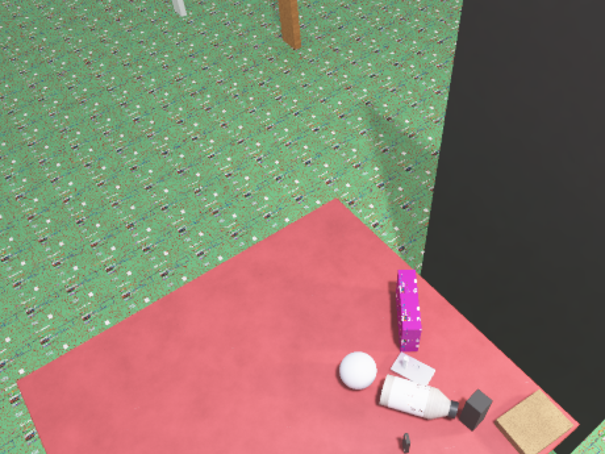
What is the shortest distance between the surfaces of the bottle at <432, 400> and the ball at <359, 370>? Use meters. 0.02 m.
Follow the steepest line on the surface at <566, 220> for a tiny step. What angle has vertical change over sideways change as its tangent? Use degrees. 90 deg.
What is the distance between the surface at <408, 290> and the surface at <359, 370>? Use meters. 0.18 m.
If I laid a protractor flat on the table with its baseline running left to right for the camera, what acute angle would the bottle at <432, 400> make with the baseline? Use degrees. 21 deg.
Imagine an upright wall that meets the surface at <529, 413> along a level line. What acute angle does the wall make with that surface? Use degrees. 90 deg.
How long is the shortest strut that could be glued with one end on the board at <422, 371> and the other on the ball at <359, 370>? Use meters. 0.03 m.
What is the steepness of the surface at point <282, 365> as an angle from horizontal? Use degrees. 0 deg.
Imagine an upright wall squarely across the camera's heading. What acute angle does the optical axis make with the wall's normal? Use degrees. 48 deg.
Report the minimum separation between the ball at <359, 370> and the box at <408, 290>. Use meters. 0.06 m.
